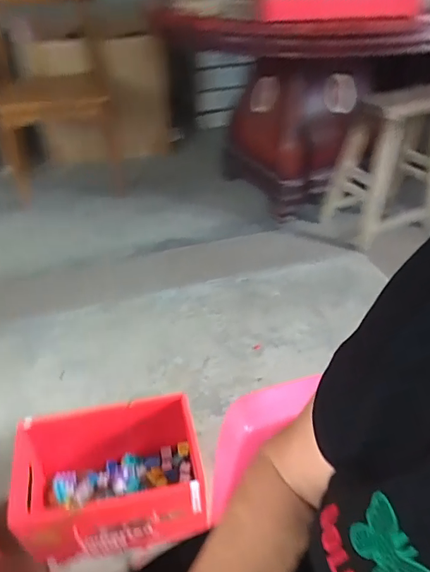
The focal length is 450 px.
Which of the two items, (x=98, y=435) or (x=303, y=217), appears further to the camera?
(x=303, y=217)

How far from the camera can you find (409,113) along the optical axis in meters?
1.78

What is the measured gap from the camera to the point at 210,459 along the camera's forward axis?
1.05m

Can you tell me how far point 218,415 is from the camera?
3.812ft

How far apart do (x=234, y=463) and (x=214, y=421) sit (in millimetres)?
704

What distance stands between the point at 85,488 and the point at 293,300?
947 mm

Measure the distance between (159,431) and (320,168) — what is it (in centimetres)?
151.7

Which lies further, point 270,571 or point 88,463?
point 88,463

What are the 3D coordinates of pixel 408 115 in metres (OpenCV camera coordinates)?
(0.698, -0.601, 1.785)

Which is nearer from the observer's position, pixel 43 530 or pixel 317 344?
pixel 43 530

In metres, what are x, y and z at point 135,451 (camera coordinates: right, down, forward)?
(-0.193, 0.400, 1.032)

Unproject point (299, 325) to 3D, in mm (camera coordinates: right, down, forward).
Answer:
(277, 138, 1494)

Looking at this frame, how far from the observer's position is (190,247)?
1950 mm

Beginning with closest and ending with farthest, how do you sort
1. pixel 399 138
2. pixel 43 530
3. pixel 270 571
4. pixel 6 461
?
pixel 270 571 < pixel 43 530 < pixel 6 461 < pixel 399 138

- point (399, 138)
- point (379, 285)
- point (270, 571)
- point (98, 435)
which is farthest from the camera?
point (399, 138)

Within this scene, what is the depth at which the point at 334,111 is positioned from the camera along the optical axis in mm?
2133

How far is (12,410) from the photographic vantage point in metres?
1.22

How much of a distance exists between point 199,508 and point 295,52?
1584mm

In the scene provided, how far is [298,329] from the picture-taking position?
1482mm

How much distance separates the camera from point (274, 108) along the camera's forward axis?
212.6 cm

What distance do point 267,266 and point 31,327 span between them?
2.988ft

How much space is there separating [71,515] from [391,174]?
161.7 cm

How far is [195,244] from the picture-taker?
1956 millimetres
